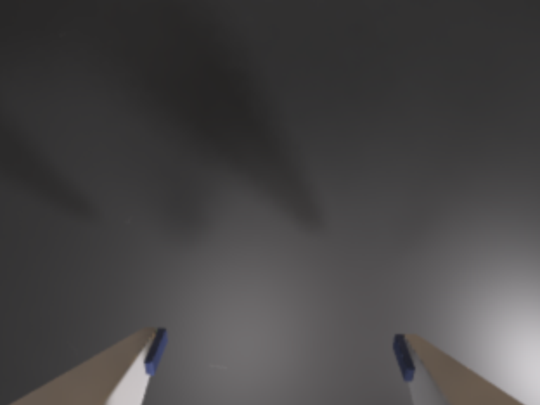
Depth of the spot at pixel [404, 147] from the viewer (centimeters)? 13.3 centimeters
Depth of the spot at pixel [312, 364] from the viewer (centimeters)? 15.8 centimeters
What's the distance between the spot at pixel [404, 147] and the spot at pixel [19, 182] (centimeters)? 13.1 centimeters
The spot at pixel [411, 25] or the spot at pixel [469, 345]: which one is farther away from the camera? the spot at pixel [469, 345]
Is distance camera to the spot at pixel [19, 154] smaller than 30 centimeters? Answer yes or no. yes
